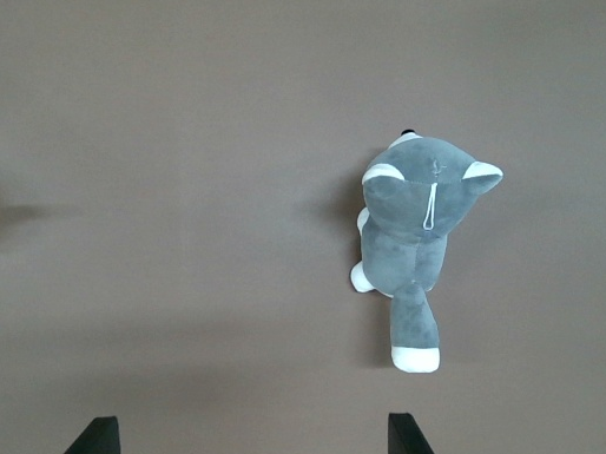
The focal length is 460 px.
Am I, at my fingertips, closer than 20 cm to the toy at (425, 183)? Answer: nope
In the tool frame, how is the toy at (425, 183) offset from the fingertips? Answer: right by 15.3 cm, up by 9.8 cm, forward by 30.1 cm
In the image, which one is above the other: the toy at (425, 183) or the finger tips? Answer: the toy at (425, 183)
